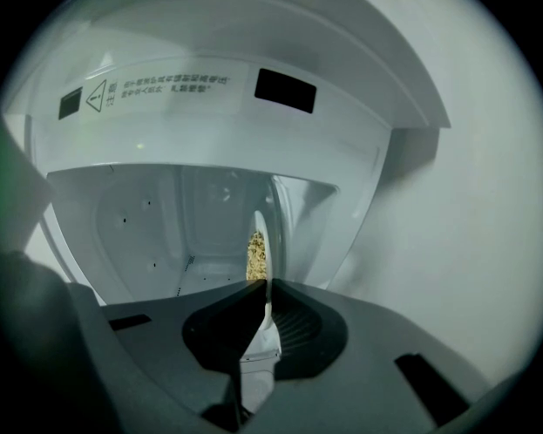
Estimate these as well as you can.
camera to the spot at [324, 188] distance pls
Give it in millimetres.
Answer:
~72 millimetres
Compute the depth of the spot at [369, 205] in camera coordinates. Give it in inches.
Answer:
~2.8 inches
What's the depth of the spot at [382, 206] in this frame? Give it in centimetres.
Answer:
~7.6 centimetres
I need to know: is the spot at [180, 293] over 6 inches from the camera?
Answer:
yep
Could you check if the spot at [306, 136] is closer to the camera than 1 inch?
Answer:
nope
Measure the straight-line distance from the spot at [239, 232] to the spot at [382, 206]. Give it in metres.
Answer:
~0.312 metres
